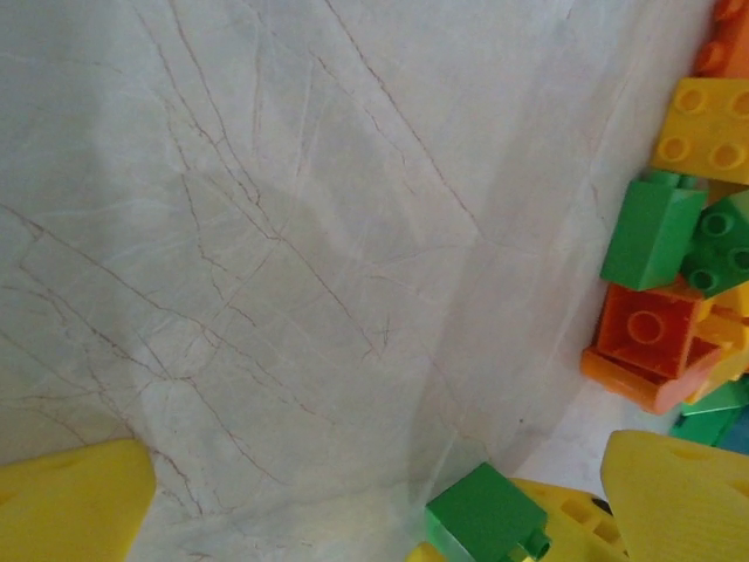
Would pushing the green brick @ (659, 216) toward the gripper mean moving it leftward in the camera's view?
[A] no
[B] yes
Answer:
B
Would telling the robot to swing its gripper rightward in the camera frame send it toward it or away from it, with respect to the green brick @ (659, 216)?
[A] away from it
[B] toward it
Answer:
B
